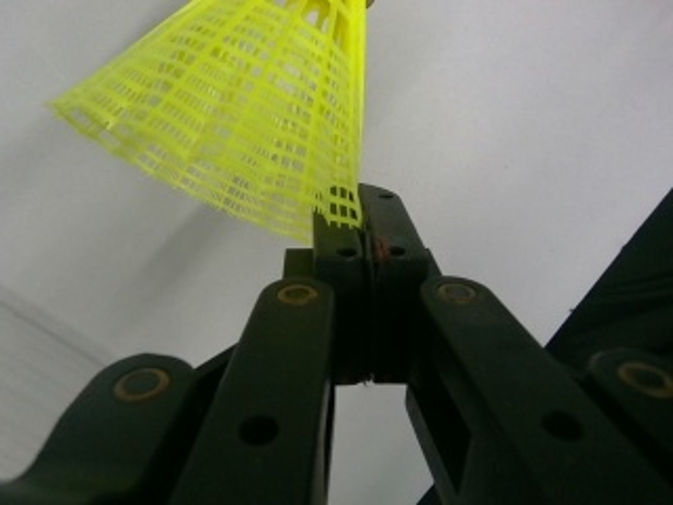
Give me the depth of the surface at (507, 127). Report lengths in centimeters. A rough figure will do. Number only.
Answer: 19
Distance of the surface at (589, 236) from the lens in centimeters? A rough figure will do. Number only.
Answer: 20
What's the depth of the surface at (85, 167) in this frame in centimeters? A rough figure will do. Number only.
Answer: 15
Identify the one closer to the camera: the surface at (154, 411) or the surface at (74, 177).
Answer: surface at (154, 411)
what is the distance from camera to the surface at (11, 175) minus the distance to the surface at (255, 120)
Report lengths in centimeters. A rough figure will do. Number only.
Answer: 4
